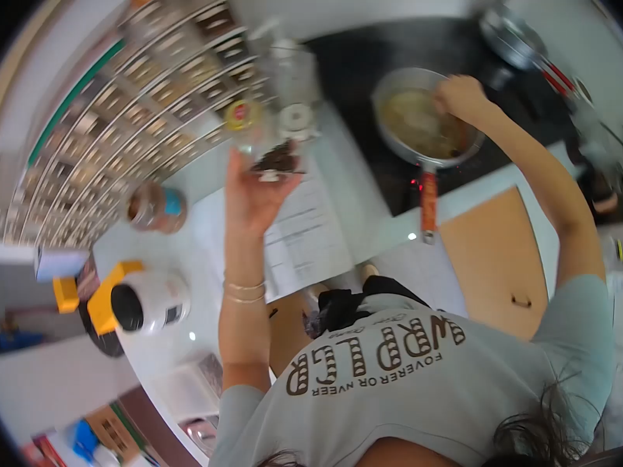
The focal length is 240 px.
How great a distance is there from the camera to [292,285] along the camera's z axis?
1.825ft

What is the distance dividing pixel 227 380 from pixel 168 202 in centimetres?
45.7

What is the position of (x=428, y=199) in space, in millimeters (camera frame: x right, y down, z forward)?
(189, -56, 352)

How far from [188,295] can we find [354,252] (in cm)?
46.7

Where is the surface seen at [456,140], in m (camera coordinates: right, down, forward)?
(0.317, -0.210, 0.426)

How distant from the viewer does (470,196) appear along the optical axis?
50.5 centimetres

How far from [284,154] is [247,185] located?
66 millimetres

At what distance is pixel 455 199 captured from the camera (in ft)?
1.67

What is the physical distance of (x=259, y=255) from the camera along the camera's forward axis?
315mm

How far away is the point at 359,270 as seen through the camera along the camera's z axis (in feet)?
4.28

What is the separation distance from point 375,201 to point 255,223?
33.3 centimetres

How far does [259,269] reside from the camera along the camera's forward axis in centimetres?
31.6

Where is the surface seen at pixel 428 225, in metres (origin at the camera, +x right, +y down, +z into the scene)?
(0.183, -0.014, 0.344)

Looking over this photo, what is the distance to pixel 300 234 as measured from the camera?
55.9 centimetres

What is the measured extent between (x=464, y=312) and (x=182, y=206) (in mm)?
1578

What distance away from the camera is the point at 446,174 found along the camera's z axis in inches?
16.58

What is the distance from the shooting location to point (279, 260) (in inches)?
22.03
